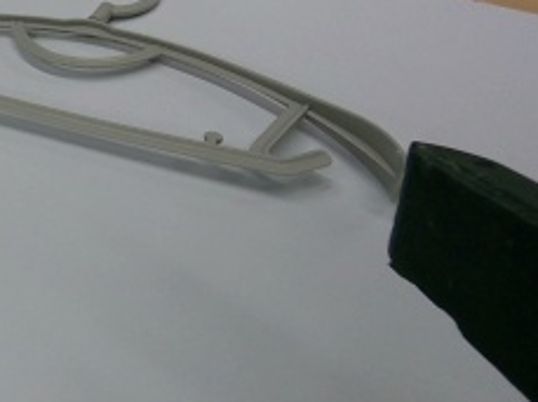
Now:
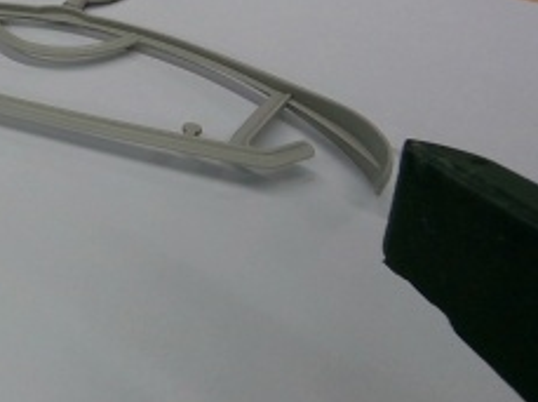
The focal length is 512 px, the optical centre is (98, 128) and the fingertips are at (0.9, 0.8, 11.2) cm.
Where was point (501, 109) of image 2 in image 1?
[515, 120]
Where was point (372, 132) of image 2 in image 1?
[388, 143]
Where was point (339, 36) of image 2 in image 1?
[356, 50]
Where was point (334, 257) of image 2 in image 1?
[349, 261]
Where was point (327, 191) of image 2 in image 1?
[344, 198]
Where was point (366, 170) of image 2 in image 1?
[382, 178]
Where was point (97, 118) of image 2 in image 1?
[121, 126]
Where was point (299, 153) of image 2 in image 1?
[317, 162]
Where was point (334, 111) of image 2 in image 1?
[351, 122]
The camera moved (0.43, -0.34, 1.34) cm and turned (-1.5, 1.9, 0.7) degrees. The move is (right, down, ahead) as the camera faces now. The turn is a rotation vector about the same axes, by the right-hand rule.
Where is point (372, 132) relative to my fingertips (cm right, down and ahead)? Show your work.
Same point in image 1: (388, 143)
Lens distortion: small
Corrected for the turn = (388, 143) rotated by (1.5, -1.9, -0.7) degrees = (366, 126)
Disparity in x = 366 - 372 = -6 px, too small to triangulate
Depth by eye ≈ 23.7 cm
Right of the camera = (x - centre x) × depth / focal length = (372 - 98) × 23.7 / 512 = 12.7 cm
Down from the camera = (y - centre y) × depth / focal length = (132 - 128) × 23.7 / 512 = 0.2 cm
From the fingertips = (right, down, depth) - fingertips = (12.7, 0.2, 23.7) - (0.9, 0.8, 11.2) = (11.8, -0.6, 12.5) cm
Between the fingers? no
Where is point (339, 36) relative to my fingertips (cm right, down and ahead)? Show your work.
Same point in image 1: (356, 50)
Lens distortion: small
Corrected for the turn = (356, 50) rotated by (1.5, -1.9, -0.7) degrees = (335, 35)
Disparity in x = 335 - 339 = -4 px, too small to triangulate
Depth by eye ≈ 32.7 cm
Right of the camera = (x - centre x) × depth / focal length = (339 - 98) × 32.7 / 512 = 15.4 cm
Down from the camera = (y - centre y) × depth / focal length = (36 - 128) × 32.7 / 512 = -5.9 cm
From the fingertips = (right, down, depth) - fingertips = (15.4, -5.9, 32.7) - (0.9, 0.8, 11.2) = (14.5, -6.7, 21.5) cm
Between the fingers? no
